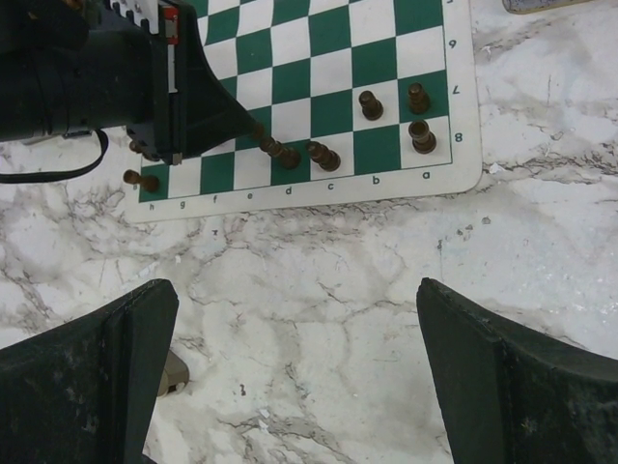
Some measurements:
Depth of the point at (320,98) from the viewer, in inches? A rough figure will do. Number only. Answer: 14
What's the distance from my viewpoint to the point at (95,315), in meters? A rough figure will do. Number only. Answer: 0.11
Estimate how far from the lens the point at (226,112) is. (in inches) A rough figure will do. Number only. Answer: 13
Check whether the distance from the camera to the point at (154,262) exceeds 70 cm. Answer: no
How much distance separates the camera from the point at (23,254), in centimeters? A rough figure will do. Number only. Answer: 48
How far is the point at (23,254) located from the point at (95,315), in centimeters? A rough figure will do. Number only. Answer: 46
